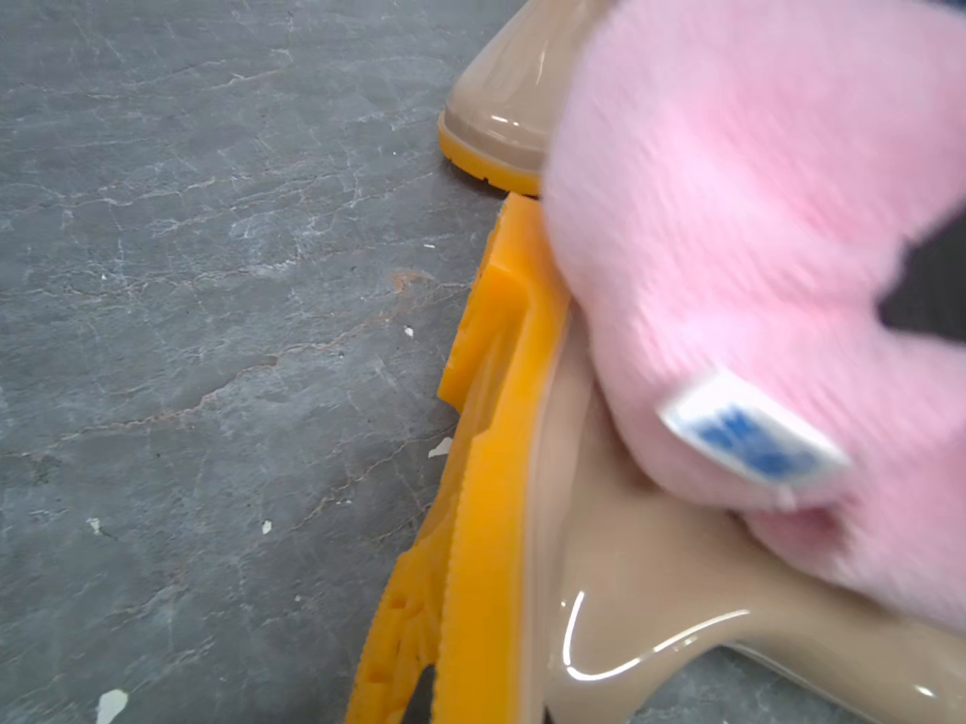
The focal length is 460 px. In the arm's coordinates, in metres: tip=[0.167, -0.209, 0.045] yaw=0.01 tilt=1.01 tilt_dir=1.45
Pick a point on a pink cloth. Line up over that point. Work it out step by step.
Pink cloth: at (774, 135)
Going straight down, the gripper lands at: (445, 687)
Gap right in the image ≈ 0.042 m
Gap up in the image ≈ 0.081 m
Image right, in the arm's axes = (cos(yaw), sin(yaw)) = (cos(0.01), sin(0.01)) = (1.000, 0.010)
Image up, in the arm's axes = (-sin(yaw), cos(yaw)) = (-0.010, 1.000)
Move = gap right · image right + gap up · image up = 0.042 · (1.000, 0.010) + 0.081 · (-0.010, 1.000) = (0.041, 0.081) m
Target = tip + move = (0.167, -0.209) + (0.041, 0.081) = (0.208, -0.128) m
Distance to move = √(0.041² + 0.081²) = 0.091 m
Lined up to begin with (within 0.02 m)? 0.091 ≥ 0.02, so no
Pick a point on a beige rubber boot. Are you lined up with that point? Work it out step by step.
Beige rubber boot: at (507, 96)
Going straight down, the gripper lands at: (445, 687)
Gap right in the image ≈ 0.018 m
Gap up in the image ≈ 0.240 m
Image right, in the arm's axes = (cos(yaw), sin(yaw)) = (cos(0.01), sin(0.01)) = (1.000, 0.010)
Image up, in the arm's axes = (-sin(yaw), cos(yaw)) = (-0.010, 1.000)
Move = gap right · image right + gap up · image up = 0.018 · (1.000, 0.010) + 0.240 · (-0.010, 1.000) = (0.016, 0.240) m
Target = tip + move = (0.167, -0.209) + (0.016, 0.240) = (0.183, 0.031) m
Distance to move = √(0.016² + 0.240²) = 0.241 m
Lined up (within 0.02 m)? 0.241 ≥ 0.02, so no
